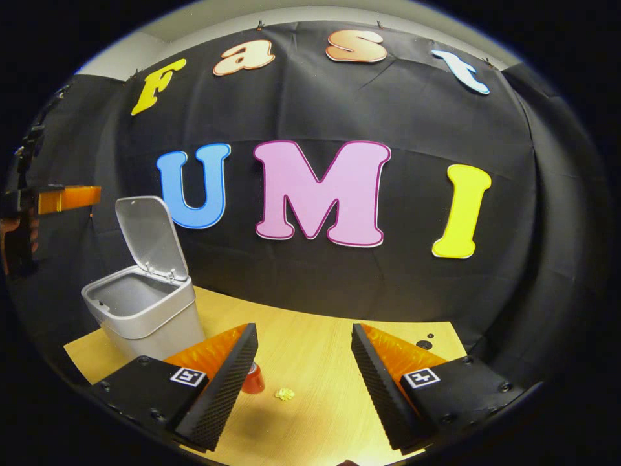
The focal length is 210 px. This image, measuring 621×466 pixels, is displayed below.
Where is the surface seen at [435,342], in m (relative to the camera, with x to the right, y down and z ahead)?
(0.447, 0.429, 0.535)

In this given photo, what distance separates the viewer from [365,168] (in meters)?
0.527

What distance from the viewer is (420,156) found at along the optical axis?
1.593ft

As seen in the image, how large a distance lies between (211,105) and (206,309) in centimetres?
87.1

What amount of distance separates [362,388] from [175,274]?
0.560 meters

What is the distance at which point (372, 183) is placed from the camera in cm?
53.7

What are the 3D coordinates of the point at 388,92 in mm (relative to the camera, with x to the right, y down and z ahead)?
(237, -468, 446)

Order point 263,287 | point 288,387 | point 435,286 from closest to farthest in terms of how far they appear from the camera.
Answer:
point 288,387 → point 435,286 → point 263,287

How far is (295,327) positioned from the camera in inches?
25.50

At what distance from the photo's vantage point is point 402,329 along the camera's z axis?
2.086ft

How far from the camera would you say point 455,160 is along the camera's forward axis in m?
0.463

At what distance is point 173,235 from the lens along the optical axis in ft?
1.125

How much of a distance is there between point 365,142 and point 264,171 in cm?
30.6

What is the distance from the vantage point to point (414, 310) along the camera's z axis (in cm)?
64.5

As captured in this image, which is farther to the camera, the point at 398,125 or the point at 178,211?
the point at 178,211

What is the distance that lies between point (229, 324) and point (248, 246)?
0.329m

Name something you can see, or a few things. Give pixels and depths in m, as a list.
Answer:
- grey desktop bin (144, 317): 0.221 m
- small yellow crumpled paper (284, 393): 0.352 m
- red pop can (253, 382): 0.319 m
- wooden table (309, 349): 0.541 m

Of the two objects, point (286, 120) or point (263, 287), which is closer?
point (286, 120)
